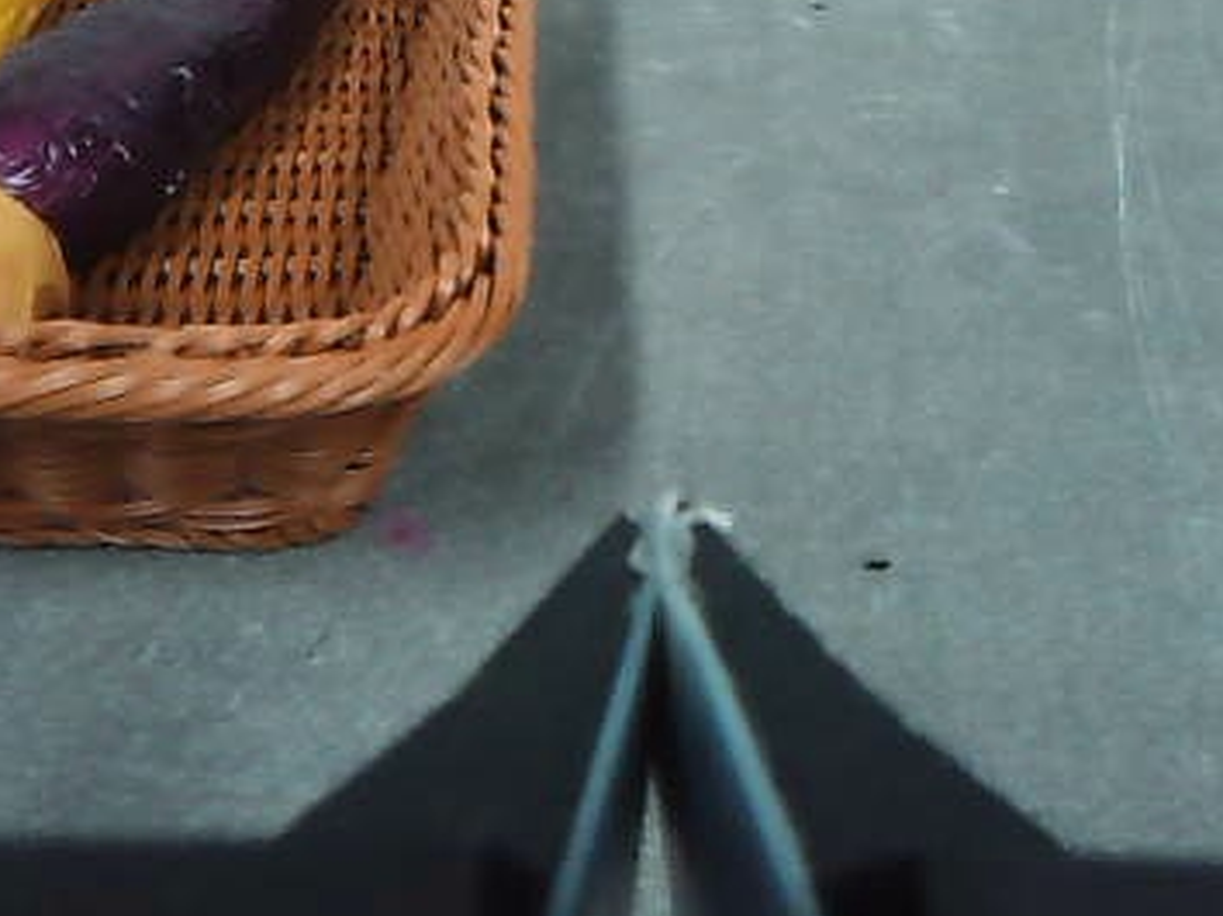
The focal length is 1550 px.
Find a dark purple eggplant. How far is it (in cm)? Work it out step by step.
Location: (101, 112)
Opposite edges: (92, 9), (224, 141)
Span in pixels = sqrt((224 - 92)**2 + (141 - 9)**2) = 187 px
Physical span ~ 4.0 cm
Distance from the camera = focal length * physical span / span in pixels = 1550 * 4.0 / 187 = 33.2 cm
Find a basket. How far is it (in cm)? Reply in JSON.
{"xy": [240, 371], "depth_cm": 23.2}
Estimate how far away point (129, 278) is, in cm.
33.9
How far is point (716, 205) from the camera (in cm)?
39.1
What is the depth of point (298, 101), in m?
0.405
